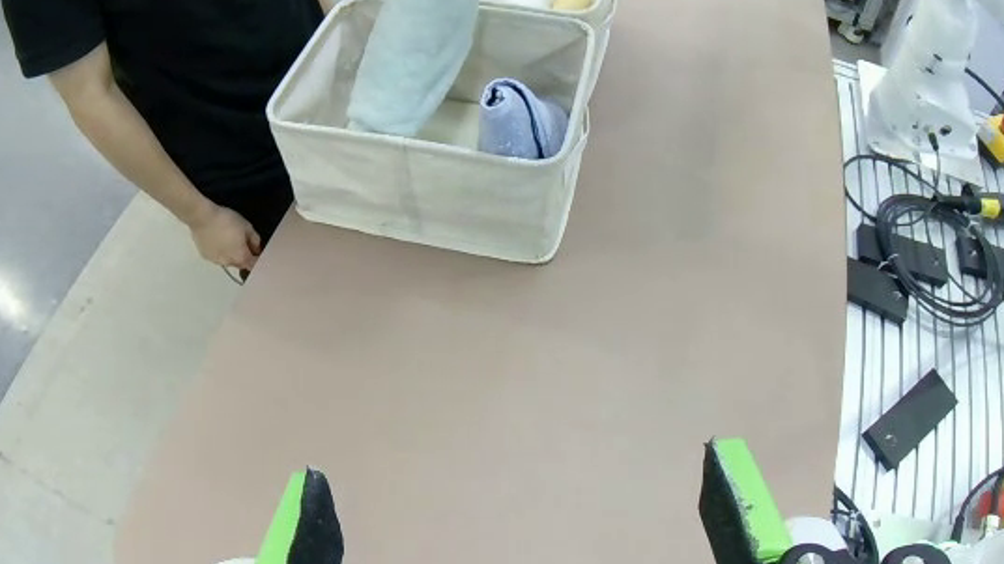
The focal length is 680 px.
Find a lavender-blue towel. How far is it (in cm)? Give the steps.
Pixel: (522, 120)
Endpoints: (517, 158), (528, 88)
Span in pixels = √((528 − 517)² + (158 − 88)²) = 71 px
Real span ≈ 6.1 cm
Distance from the camera = focal length × real span / span in pixels = 680 × 6.1 / 71 = 58.4 cm
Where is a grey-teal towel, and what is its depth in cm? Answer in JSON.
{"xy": [421, 19], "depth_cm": 55.3}
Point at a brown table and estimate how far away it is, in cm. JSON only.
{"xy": [599, 385], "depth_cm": 59.1}
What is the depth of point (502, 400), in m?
0.59
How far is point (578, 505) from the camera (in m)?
0.53
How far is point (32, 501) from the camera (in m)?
1.40
